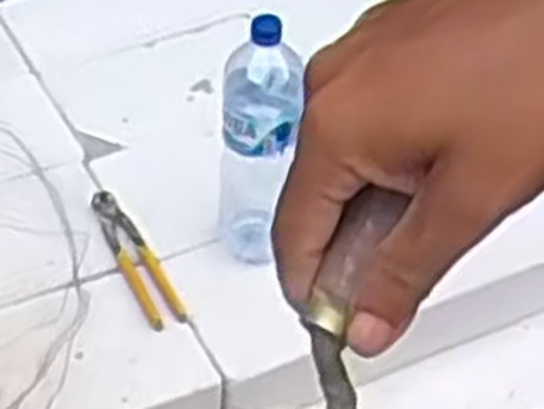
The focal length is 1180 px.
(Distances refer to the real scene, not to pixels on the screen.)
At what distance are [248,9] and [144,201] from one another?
403 mm

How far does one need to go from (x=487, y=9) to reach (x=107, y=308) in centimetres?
94.3

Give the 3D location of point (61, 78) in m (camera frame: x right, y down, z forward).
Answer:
(-0.285, -0.170, 1.592)

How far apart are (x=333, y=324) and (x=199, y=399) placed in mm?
822

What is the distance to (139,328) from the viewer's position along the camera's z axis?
127.7 cm

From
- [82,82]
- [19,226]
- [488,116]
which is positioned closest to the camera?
[488,116]

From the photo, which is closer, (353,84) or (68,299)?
(353,84)

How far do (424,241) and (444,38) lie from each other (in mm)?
67

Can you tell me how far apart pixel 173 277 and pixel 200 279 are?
3.1cm

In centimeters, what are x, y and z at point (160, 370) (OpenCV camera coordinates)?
(-11.8, 17.6, 124.0)

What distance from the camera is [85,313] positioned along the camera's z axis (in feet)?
4.229

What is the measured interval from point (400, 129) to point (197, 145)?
112.7 cm

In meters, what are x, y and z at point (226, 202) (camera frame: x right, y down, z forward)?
(-0.055, -0.002, 1.393)

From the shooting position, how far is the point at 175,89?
1.600 meters

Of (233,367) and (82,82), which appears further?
(82,82)

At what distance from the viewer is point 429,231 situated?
1.323 feet

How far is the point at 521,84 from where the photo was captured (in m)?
0.393

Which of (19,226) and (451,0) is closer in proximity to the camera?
(451,0)

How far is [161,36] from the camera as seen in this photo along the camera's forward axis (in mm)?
1666

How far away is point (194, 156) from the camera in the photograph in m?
1.490

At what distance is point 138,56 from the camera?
5.385 ft

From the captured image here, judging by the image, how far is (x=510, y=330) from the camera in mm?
1418

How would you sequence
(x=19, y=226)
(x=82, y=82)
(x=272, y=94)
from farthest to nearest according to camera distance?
(x=82, y=82), (x=19, y=226), (x=272, y=94)
